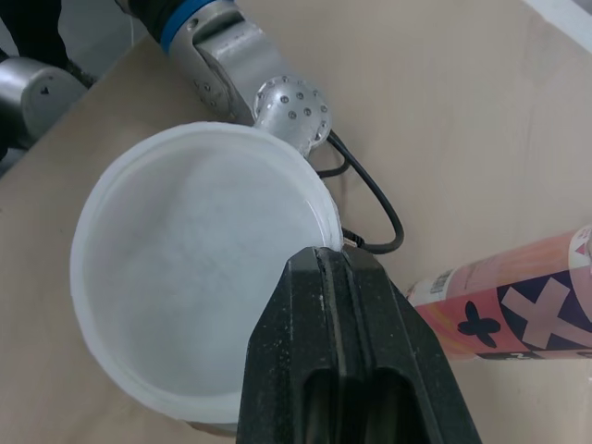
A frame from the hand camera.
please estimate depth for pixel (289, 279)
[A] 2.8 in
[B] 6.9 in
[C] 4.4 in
[A] 2.8 in
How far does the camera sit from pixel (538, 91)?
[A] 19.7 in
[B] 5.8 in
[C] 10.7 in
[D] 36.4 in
[A] 19.7 in
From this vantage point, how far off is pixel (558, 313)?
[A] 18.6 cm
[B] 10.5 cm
[A] 18.6 cm
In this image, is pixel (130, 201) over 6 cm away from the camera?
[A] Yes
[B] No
[A] Yes
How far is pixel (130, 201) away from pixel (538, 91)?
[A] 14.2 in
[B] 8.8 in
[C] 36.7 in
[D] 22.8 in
[D] 22.8 in
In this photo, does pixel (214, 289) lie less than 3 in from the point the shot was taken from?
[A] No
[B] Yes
[A] No
